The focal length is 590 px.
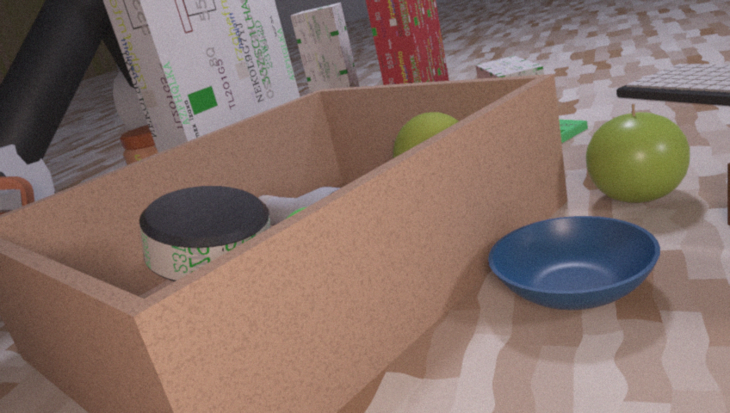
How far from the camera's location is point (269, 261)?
11.91 inches

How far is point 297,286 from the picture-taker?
0.32 metres

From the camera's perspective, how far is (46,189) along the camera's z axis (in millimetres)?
792

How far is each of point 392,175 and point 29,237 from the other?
31.9 cm

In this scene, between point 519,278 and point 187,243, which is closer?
point 187,243

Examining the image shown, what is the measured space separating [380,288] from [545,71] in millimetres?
850

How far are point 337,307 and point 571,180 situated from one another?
0.35m

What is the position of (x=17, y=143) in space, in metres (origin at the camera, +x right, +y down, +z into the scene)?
(-0.443, -0.081, 0.752)

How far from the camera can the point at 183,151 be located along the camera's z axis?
57.8 centimetres

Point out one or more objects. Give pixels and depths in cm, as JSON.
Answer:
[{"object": "can", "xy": [198, 227], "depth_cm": 37.5}, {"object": "bowl", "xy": [574, 261], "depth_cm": 43.8}]

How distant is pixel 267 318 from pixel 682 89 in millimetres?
667

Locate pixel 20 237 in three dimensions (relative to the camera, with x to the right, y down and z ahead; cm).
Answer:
(-28.0, 2.5, 48.0)

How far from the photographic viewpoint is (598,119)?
0.76m

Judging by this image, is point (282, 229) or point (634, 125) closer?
point (282, 229)

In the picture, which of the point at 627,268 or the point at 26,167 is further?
the point at 26,167

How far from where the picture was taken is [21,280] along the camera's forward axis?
1.228 ft

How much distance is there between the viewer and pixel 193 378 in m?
0.28

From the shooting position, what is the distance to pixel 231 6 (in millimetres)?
652
